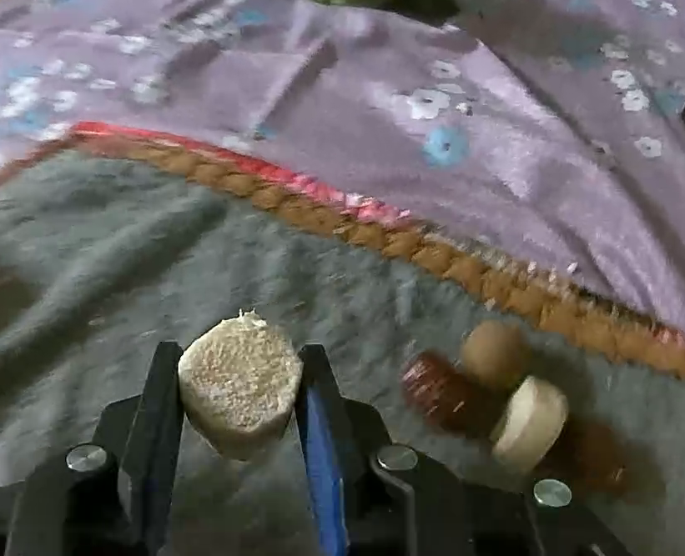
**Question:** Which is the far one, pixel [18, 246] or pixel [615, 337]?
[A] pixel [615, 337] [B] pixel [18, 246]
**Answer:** B

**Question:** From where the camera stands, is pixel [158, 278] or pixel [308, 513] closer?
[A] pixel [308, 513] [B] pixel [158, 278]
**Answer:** A

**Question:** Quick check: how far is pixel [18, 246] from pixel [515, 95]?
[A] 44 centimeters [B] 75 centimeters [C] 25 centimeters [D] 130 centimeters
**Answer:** C

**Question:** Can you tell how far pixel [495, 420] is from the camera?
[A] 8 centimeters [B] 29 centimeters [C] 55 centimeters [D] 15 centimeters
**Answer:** D

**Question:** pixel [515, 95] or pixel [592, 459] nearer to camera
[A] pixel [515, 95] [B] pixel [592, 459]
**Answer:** B

